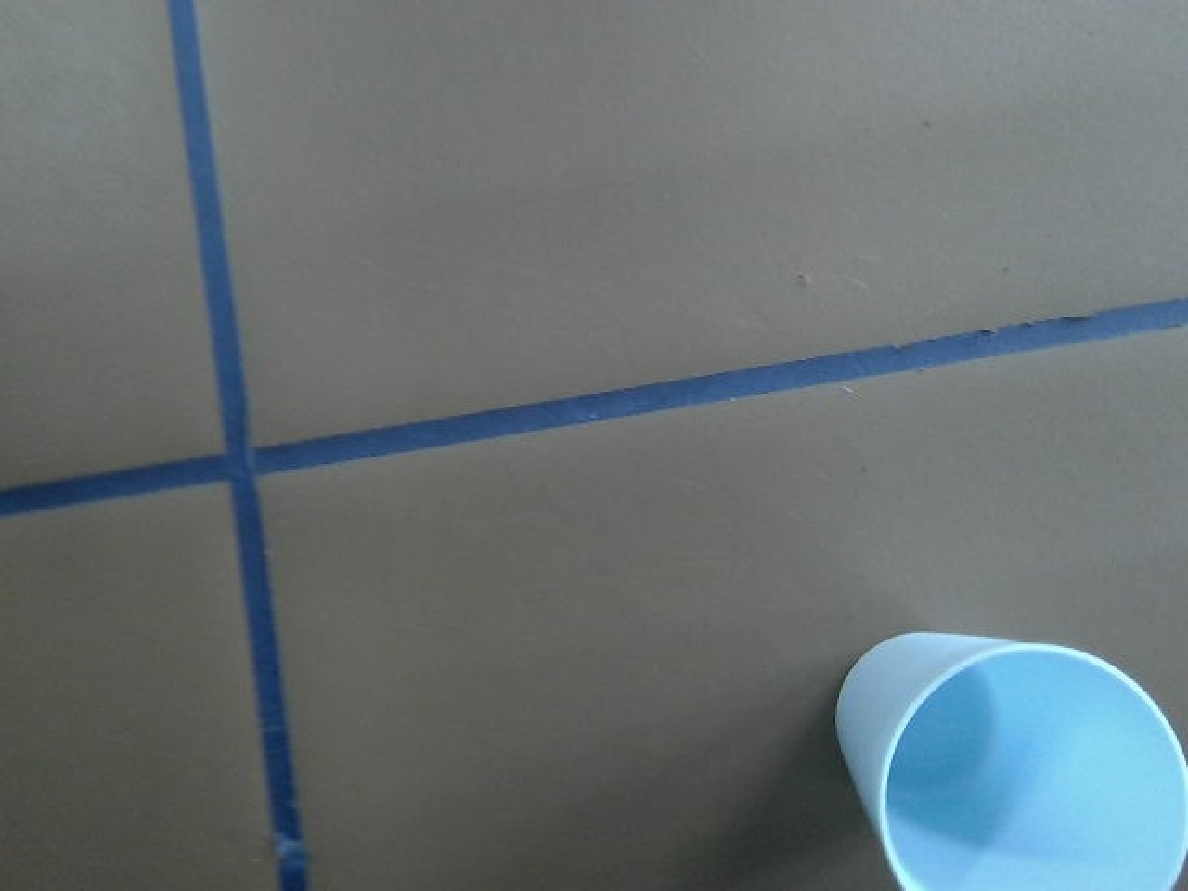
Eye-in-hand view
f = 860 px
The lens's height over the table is 0.299 m.
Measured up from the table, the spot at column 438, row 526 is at 0.000 m.
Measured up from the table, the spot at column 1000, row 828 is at 0.020 m.
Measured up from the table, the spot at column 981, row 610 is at 0.000 m.
